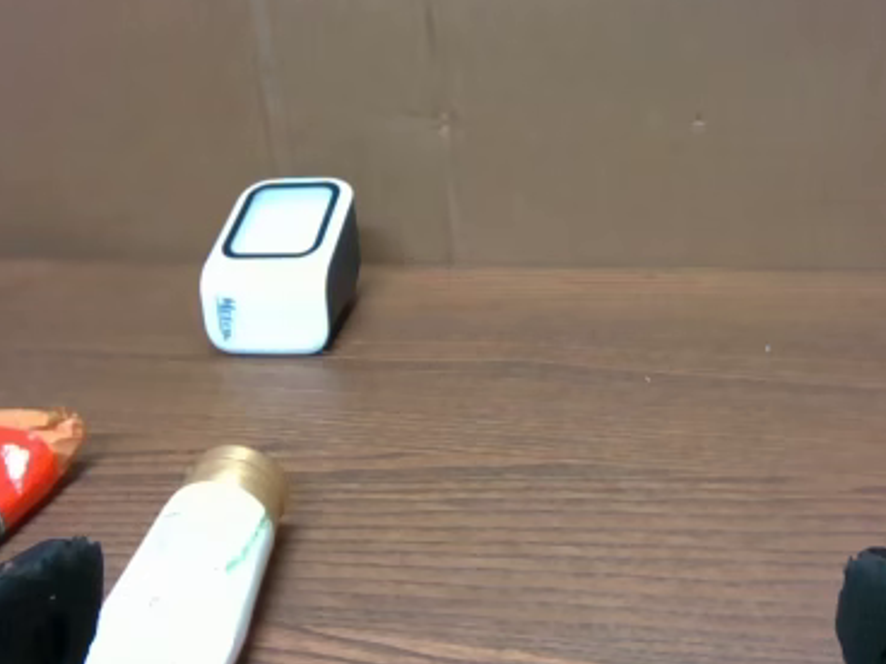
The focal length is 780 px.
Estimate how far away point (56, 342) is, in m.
0.584
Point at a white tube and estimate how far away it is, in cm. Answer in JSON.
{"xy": [174, 617], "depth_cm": 29.0}
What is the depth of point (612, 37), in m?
0.566
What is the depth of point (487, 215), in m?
0.647
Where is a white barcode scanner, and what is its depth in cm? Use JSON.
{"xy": [280, 268], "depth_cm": 52.3}
